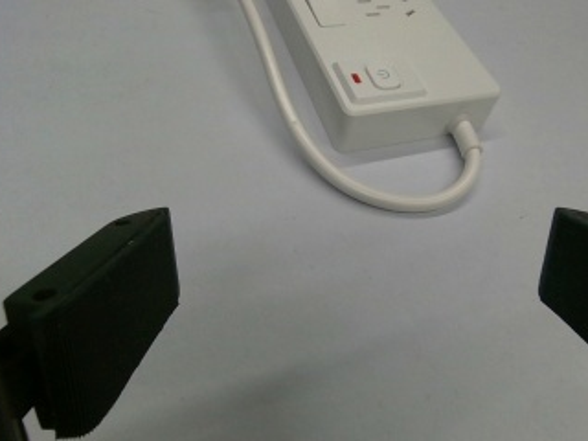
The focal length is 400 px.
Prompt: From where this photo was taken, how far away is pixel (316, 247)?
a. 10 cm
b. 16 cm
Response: b. 16 cm

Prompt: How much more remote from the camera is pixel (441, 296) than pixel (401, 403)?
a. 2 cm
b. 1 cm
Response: a. 2 cm

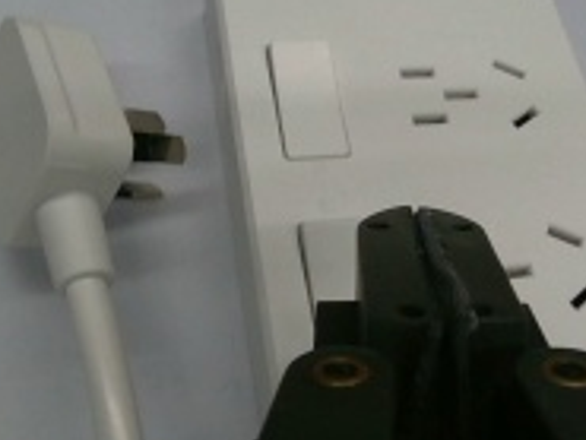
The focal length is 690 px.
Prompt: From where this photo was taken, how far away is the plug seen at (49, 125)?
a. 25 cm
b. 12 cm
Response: b. 12 cm

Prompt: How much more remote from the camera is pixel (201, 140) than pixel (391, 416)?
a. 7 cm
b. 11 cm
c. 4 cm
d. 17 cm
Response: b. 11 cm

